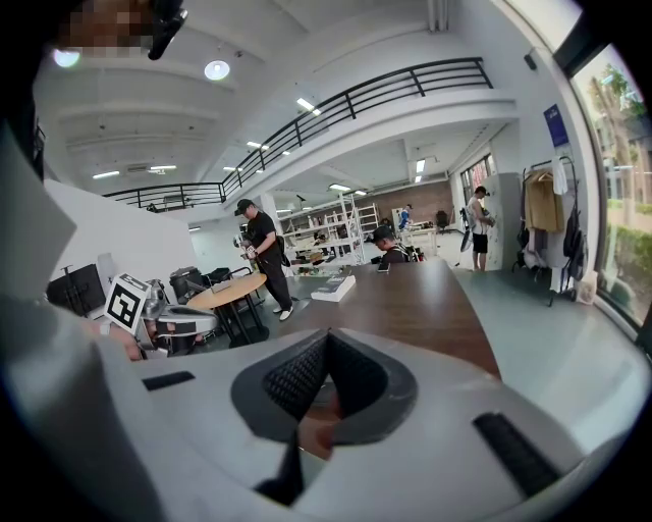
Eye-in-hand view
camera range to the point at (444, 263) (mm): 951
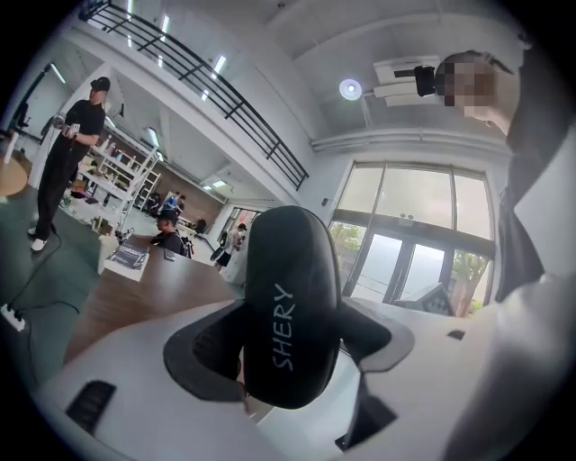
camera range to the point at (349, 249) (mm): 2769
